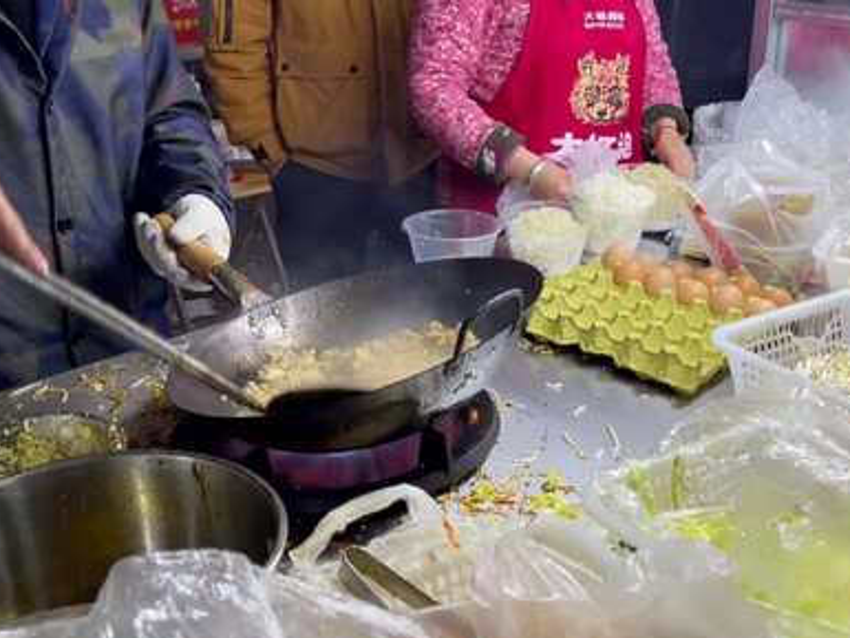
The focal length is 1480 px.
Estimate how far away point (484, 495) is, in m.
1.447
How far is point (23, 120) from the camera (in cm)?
174.7
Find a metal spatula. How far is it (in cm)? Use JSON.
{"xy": [118, 325], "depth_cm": 129.4}
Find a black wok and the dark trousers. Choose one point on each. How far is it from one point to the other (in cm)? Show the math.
Black wok: at (354, 325), depth: about 165.6 cm
Dark trousers: at (343, 224), depth: about 286.9 cm
Difference across the image: about 26.1 cm
Depth difference = 286.9 - 165.6 = 121.3 cm
Total distance = sqrt(difference across the image^2 + depth difference^2) = sqrt(26.1^2 + 121.3^2) = 124.1 cm
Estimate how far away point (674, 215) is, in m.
2.168
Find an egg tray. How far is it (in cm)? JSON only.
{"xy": [630, 327], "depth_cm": 170.8}
